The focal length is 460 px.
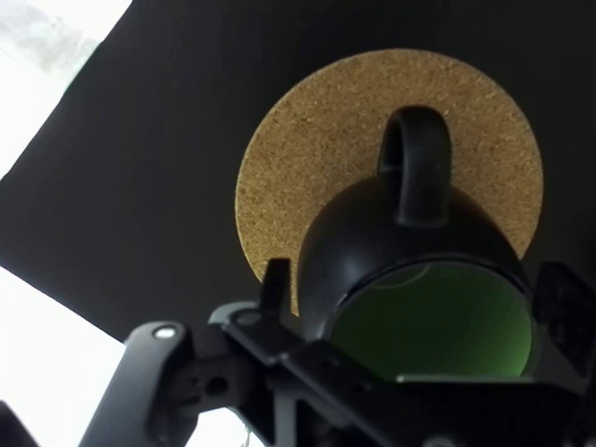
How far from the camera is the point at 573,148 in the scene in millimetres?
259

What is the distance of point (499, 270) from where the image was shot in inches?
6.31

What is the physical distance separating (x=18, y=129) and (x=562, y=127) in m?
1.08

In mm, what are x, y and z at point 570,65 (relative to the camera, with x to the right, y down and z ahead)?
(148, -86, 241)

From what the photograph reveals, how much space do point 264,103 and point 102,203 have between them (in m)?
0.11

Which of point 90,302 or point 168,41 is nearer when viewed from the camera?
point 168,41

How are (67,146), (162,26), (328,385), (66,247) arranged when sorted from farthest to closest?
(66,247)
(67,146)
(162,26)
(328,385)

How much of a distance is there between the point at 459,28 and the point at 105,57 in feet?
0.61

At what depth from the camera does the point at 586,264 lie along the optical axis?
0.29m

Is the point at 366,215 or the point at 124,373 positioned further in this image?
the point at 366,215

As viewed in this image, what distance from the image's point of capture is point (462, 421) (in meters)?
0.08

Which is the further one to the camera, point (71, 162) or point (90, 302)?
point (90, 302)

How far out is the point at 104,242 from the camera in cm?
28.6

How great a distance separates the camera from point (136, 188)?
272 mm

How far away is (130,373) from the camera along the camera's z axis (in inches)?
3.80

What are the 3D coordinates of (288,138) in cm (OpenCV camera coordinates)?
(-0.5, -4.7, 24.9)

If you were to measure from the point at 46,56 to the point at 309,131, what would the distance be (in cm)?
92.2

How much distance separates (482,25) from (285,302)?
0.612ft

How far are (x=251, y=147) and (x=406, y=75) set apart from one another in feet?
0.30

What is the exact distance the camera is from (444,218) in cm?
17.1

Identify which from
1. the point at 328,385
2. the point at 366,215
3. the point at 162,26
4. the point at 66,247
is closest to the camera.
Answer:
the point at 328,385

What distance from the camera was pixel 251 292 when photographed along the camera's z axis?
0.30 meters

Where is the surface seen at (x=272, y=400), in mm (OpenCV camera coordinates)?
(-6, 40, 103)
